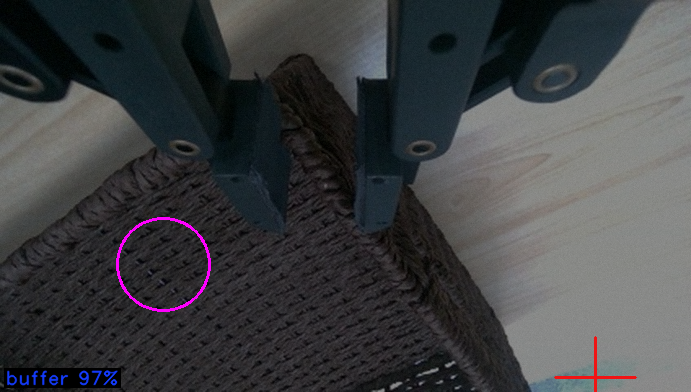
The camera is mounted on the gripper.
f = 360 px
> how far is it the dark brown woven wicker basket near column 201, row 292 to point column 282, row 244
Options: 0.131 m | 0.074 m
0.074 m
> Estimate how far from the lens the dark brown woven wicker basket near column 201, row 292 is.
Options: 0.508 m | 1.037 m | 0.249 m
0.249 m
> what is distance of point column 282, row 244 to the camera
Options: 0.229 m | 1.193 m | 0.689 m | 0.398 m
0.229 m
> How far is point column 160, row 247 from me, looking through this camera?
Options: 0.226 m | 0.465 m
0.226 m
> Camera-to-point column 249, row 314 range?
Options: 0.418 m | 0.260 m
0.260 m
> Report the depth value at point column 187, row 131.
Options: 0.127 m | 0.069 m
0.069 m
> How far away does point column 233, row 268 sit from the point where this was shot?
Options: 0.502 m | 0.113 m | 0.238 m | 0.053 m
0.238 m
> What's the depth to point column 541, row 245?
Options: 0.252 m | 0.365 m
0.252 m
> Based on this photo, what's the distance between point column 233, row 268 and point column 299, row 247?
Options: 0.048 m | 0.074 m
0.048 m
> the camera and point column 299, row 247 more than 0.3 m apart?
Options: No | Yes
No
